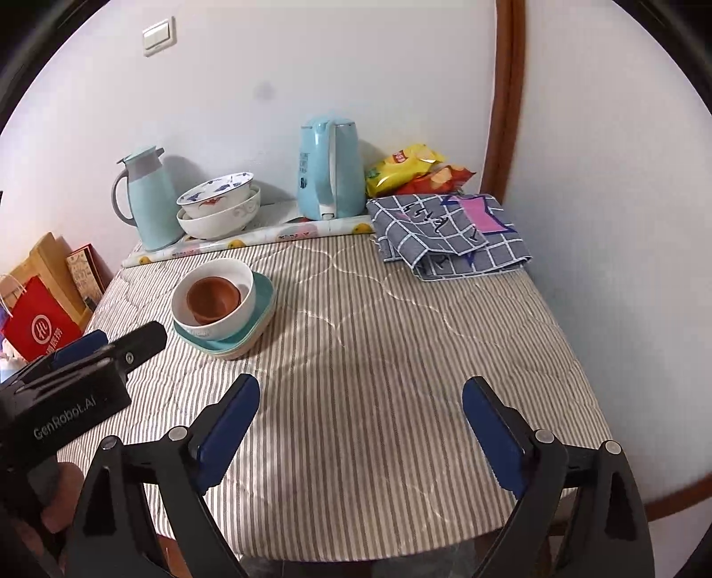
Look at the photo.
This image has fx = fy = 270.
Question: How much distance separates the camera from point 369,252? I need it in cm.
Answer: Estimated at 47.6cm.

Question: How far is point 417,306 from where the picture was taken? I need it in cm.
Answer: Approximately 38.9cm.

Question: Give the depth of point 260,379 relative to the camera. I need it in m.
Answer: Roughly 0.311m.

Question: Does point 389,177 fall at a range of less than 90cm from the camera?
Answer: yes

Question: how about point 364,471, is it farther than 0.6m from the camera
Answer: no

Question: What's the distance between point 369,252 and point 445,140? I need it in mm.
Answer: Roughly 388mm in a straight line.

